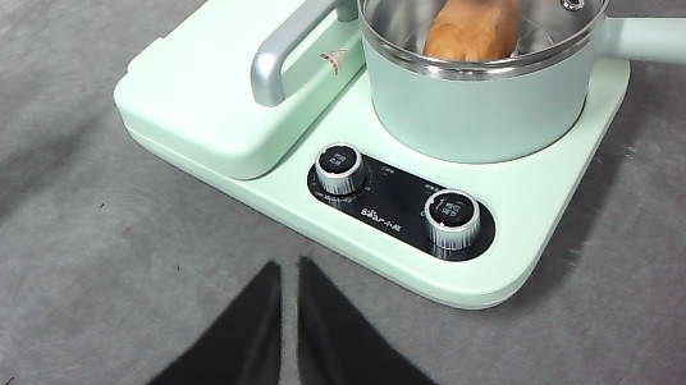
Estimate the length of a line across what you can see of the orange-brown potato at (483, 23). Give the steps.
Physical size ≈ 5.5 cm
Edge pixels: (433, 23), (520, 23)
Apparent size = 520 − 433 = 87 px
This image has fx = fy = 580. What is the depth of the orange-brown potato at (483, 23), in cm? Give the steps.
Depth = focal length × physical size ÷ apparent size = 580 × 5.5 ÷ 87 = 36.7 cm
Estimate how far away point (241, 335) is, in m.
0.088
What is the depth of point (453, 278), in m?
0.346
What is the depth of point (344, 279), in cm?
42.0
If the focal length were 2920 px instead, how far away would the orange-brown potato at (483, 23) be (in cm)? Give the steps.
Depth = focal length × physical size ÷ apparent size = 2920 × 5.5 ÷ 87 = 184.6 cm
